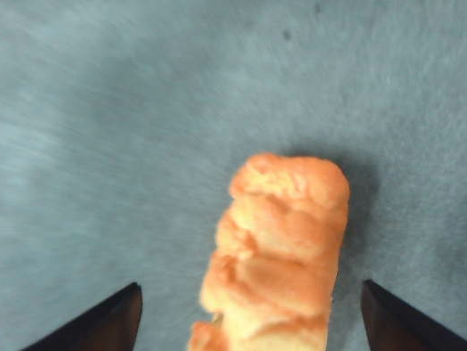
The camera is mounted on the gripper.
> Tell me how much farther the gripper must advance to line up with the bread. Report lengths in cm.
3.2 centimetres
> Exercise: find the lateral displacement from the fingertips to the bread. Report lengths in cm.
right by 0.7 centimetres
